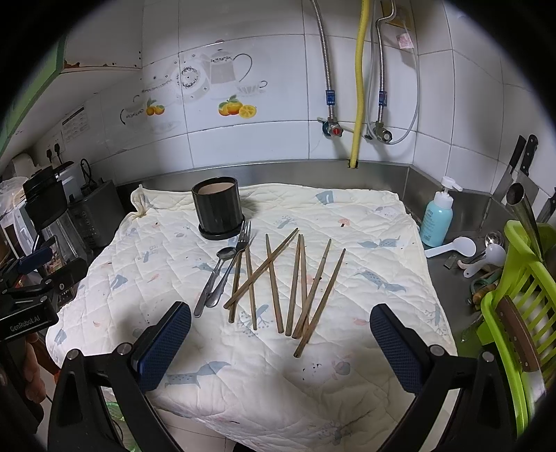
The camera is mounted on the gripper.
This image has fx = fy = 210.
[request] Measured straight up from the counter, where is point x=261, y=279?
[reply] about 0.0 cm
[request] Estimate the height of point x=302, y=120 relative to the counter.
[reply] about 21.7 cm
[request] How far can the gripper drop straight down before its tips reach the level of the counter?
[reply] about 16.0 cm
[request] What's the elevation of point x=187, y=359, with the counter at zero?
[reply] about 0.0 cm
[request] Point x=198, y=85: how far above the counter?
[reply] about 35.0 cm
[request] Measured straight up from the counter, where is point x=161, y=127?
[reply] about 25.7 cm
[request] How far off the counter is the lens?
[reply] about 26.6 cm
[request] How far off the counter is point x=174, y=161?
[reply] about 14.0 cm
